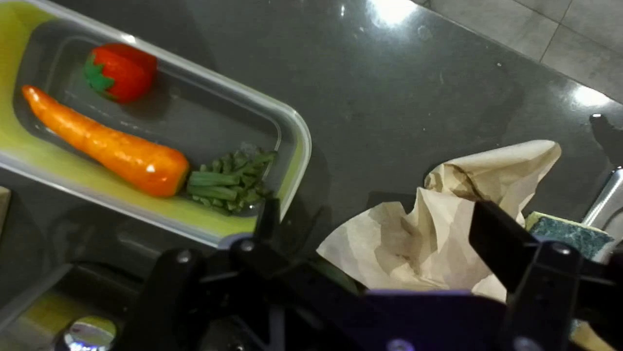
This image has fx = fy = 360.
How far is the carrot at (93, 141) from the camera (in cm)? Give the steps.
True size ≈ 12.8 cm
Edge pixels: (35, 115), (184, 181)
Apparent size = √((184 - 35)² + (181 - 115)²) = 163 px
Depth = focal length × true size / apparent size = 360 × 12.8 / 163 = 28.3 cm
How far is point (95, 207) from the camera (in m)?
0.320
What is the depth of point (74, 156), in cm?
29.6
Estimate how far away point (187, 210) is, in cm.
28.5
